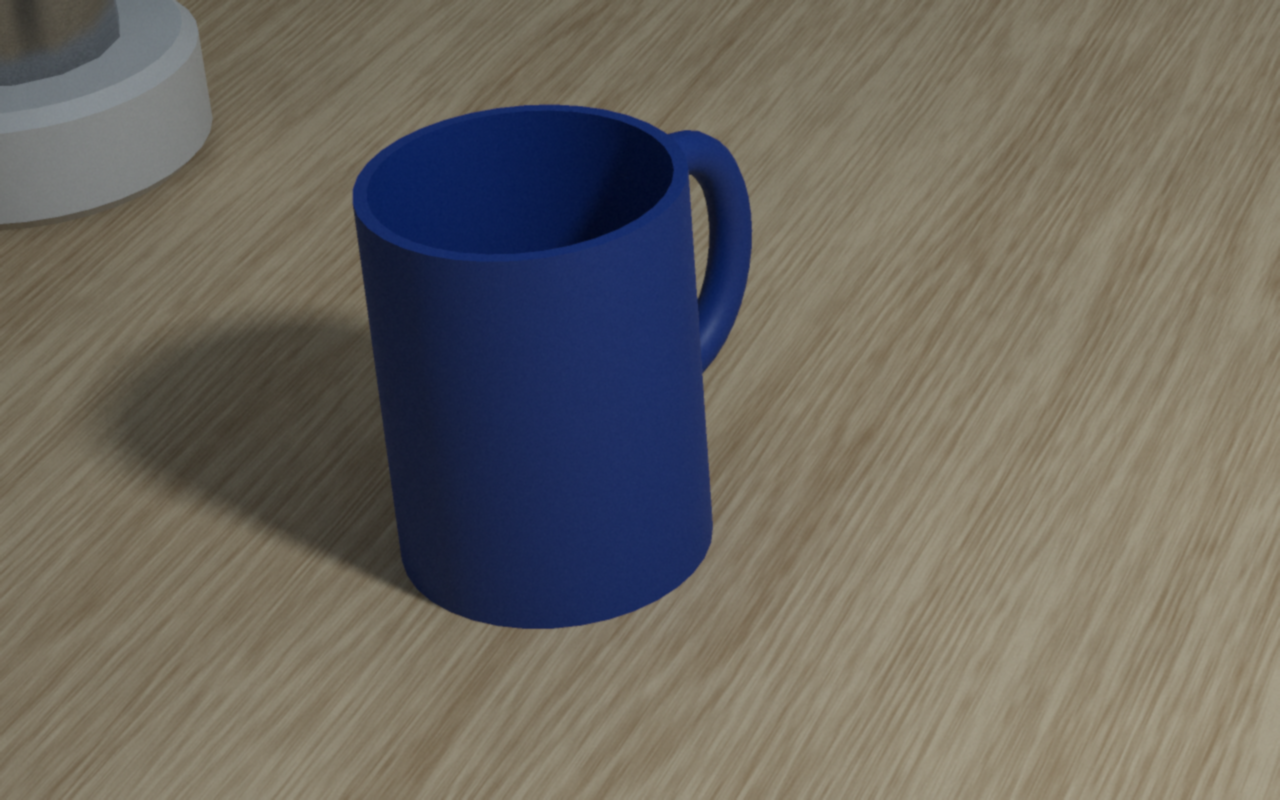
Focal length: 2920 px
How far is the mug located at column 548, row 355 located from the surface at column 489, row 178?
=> About 67 millimeters
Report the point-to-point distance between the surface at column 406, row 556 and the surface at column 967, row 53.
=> About 291 millimeters
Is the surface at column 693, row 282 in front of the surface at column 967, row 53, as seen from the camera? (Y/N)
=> Y
